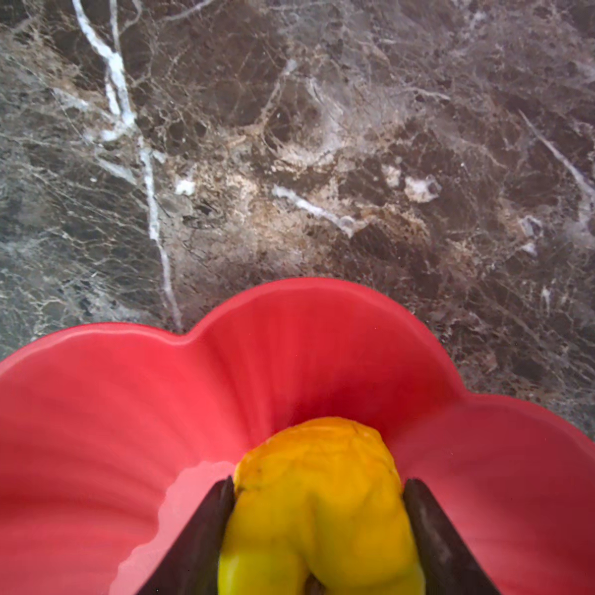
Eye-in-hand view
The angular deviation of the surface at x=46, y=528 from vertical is 43°.
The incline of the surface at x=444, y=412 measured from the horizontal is 49°.
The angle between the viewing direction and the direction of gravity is 6°.
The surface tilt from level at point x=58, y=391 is 36°.
